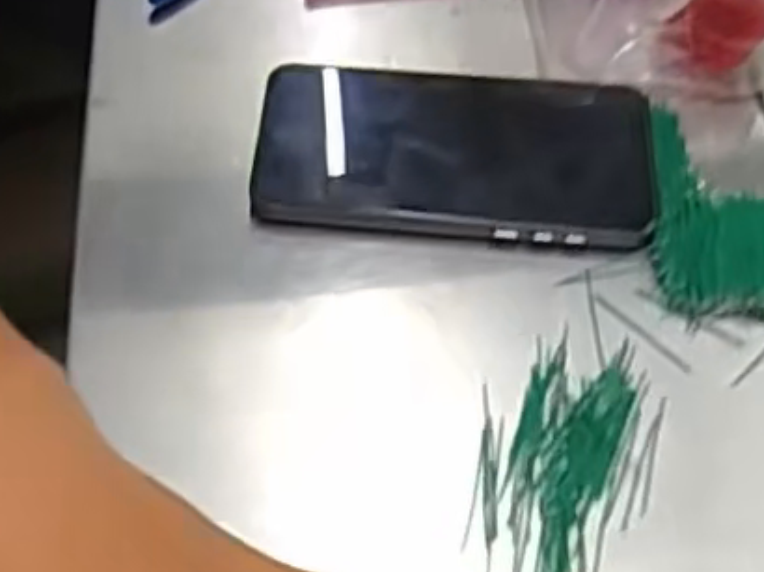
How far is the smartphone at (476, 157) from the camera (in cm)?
46.3
